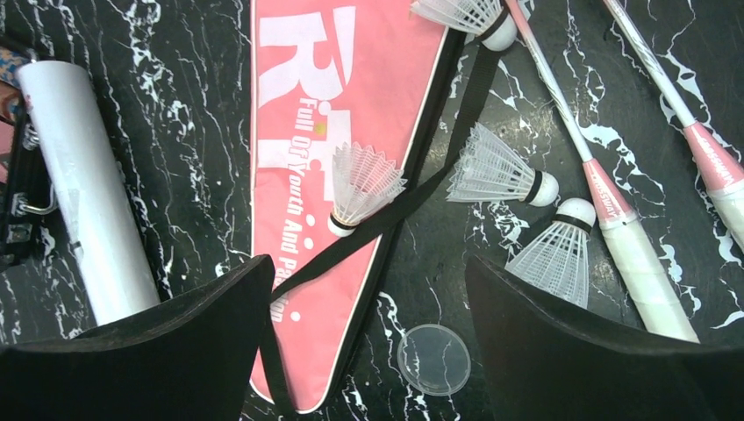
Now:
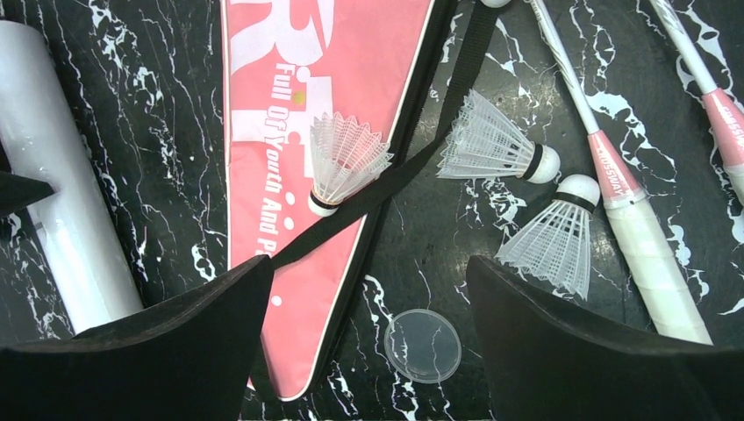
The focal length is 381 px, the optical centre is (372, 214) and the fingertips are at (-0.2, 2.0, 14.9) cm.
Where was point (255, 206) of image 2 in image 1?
[277, 227]
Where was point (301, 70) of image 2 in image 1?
[322, 104]
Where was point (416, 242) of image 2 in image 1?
[427, 261]
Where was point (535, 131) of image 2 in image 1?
[535, 159]
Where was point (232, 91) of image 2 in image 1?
[258, 122]
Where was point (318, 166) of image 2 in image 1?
[339, 190]
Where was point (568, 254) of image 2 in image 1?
[568, 270]
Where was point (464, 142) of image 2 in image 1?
[471, 169]
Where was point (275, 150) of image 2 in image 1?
[297, 176]
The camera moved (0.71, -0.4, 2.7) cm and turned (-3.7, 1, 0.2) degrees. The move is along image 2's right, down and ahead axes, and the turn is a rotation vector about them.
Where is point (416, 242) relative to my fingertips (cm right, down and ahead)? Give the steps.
Same point in image 1: (427, 261)
Lens distortion: small
With the camera's turn undone = (427, 261) rotated by (3.7, -1, -0.2) degrees = (420, 236)
Parallax in y = 236 - 242 = -6 px, too small to triangulate
Estimated depth ~ 31.6 cm
Right of the camera = (x - centre x) * depth / focal length = (416 - 372) * 31.6 / 381 = 3.6 cm
Down from the camera = (y - centre y) * depth / focal length = (242 - 214) * 31.6 / 381 = 2.3 cm
From the fingertips = (right, down, depth) - fingertips = (3.6, 2.3, 31.6) - (-0.2, 2.0, 14.9) = (3.8, 0.3, 16.7) cm
Between the fingers? no
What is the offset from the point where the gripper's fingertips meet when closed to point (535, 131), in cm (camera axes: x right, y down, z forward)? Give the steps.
Same point in image 1: (535, 159)
Lens distortion: small
With the camera's turn undone = (535, 159) rotated by (3.7, -1, -0.2) degrees = (529, 134)
Parallax in x = 529 - 535 = -6 px, too small to triangulate
Estimated depth ~ 27.3 cm
Right of the camera = (x - centre x) * depth / focal length = (535 - 372) * 27.3 / 381 = 11.7 cm
Down from the camera = (y - centre y) * depth / focal length = (131 - 214) * 27.3 / 381 = -5.9 cm
From the fingertips = (right, down, depth) - fingertips = (11.7, -5.9, 27.3) - (-0.2, 2.0, 14.9) = (11.9, -7.9, 12.4) cm
Between the fingers? no
